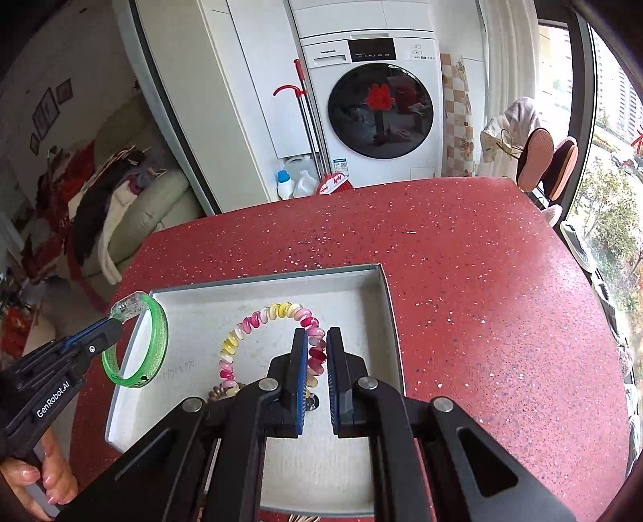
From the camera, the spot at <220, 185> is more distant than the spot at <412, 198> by 26.4 in.
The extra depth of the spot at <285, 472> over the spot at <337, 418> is 3.4 in.
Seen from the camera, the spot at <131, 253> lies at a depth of 32.8 in.
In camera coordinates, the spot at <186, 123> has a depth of 30.1 in.
